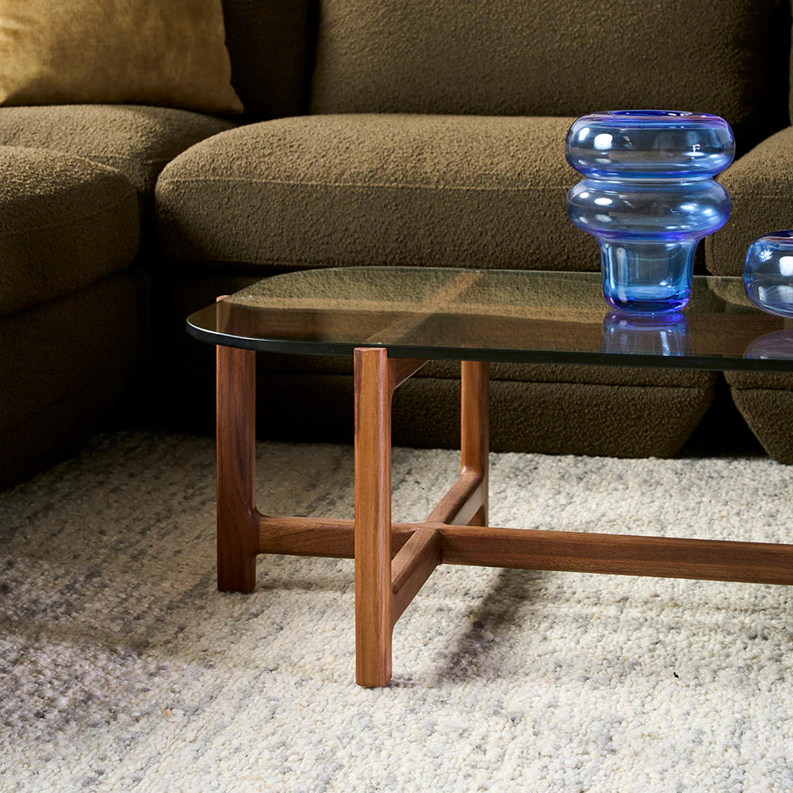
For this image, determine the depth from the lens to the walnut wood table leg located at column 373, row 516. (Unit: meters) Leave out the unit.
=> 2.019
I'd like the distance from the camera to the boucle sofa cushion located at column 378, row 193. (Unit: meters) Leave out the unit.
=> 2.778
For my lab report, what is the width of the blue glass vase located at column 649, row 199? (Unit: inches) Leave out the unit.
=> 7.4
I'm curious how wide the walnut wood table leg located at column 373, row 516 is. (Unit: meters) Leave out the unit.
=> 0.038
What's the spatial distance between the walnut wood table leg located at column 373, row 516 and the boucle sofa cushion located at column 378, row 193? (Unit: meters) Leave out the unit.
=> 0.884
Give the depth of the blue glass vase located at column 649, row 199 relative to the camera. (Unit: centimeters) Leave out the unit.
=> 206.3
